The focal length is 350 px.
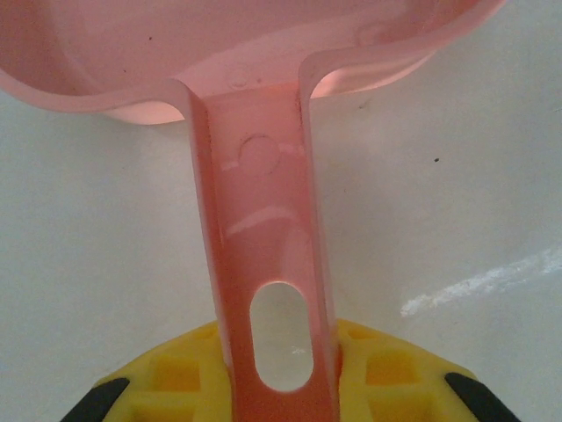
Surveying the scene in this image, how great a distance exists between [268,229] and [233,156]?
1.9cm

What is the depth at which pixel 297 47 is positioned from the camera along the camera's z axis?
105 millimetres

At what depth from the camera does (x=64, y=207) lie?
0.12 m

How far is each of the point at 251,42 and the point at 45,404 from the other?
5.86 inches

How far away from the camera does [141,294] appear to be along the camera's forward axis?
119mm

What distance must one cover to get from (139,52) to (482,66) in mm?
106

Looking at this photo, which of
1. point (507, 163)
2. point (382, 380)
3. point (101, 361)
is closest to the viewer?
point (382, 380)

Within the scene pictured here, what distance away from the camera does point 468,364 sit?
110 mm

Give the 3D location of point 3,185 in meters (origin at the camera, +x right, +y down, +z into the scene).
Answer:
(-0.098, -0.009, 0.120)

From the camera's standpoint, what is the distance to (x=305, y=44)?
0.10 m

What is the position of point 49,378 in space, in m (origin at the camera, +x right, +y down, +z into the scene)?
(-0.086, 0.062, 0.126)

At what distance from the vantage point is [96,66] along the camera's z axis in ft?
0.36

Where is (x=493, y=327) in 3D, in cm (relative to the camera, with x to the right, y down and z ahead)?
(6.7, 3.7, 10.7)

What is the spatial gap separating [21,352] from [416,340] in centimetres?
14.1

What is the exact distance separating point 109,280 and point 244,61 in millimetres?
87

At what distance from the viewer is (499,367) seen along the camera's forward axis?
109 millimetres

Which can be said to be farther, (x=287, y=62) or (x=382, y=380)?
(x=287, y=62)

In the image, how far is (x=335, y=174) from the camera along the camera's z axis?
0.354 feet

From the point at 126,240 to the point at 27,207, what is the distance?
0.124ft

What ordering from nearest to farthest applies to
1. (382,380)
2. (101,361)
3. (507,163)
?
(382,380), (507,163), (101,361)

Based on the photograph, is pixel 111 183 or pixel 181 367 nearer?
pixel 181 367

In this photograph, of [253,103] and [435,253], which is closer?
[253,103]

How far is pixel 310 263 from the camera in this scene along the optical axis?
0.08m
